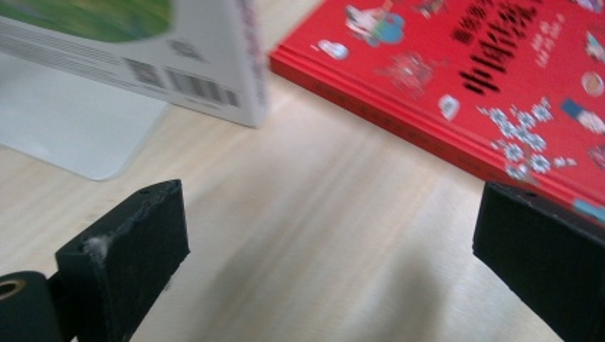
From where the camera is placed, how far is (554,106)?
0.13 m

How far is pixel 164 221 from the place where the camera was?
75 millimetres

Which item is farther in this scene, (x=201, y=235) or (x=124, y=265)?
(x=201, y=235)

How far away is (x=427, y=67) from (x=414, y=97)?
2.0 cm

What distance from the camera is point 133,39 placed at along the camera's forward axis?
116 mm

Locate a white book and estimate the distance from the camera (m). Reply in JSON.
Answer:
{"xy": [144, 49], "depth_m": 0.118}

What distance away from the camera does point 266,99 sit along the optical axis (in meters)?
0.14

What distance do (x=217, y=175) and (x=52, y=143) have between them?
0.08 m

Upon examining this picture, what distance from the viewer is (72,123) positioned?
5.56 inches

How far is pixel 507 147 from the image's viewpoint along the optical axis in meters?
0.12

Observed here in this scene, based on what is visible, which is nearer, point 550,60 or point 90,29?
point 90,29

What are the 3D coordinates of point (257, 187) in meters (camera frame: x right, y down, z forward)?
(-0.018, 0.007, 0.127)

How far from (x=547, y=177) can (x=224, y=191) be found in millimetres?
127

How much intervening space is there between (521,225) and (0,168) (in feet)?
0.62

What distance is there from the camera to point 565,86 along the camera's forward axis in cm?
13.8

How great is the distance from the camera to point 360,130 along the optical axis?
14.0cm

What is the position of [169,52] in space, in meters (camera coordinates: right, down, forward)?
(-0.050, -0.045, 0.115)

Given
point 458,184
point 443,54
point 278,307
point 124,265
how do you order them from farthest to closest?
point 443,54, point 458,184, point 278,307, point 124,265
